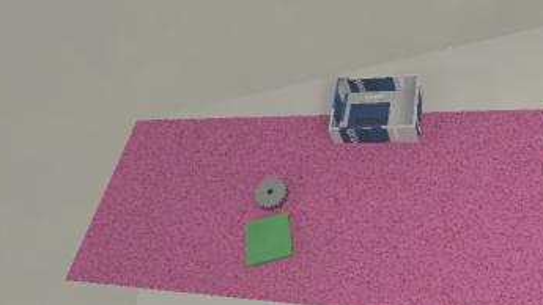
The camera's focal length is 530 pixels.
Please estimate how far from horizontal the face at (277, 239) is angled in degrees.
0°

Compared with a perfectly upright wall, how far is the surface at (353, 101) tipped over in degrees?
88°

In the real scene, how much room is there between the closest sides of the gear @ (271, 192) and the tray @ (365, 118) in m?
0.075 m

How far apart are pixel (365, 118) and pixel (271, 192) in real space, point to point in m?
0.143 m

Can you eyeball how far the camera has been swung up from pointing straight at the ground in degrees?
40°

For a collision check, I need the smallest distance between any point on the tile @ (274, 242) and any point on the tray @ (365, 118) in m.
0.102 m

